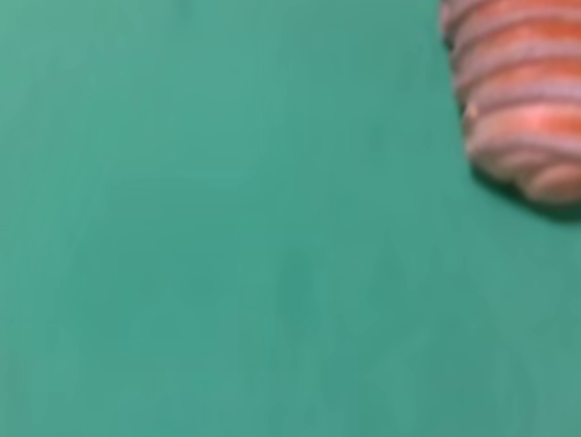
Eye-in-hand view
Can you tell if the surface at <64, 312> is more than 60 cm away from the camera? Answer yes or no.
No
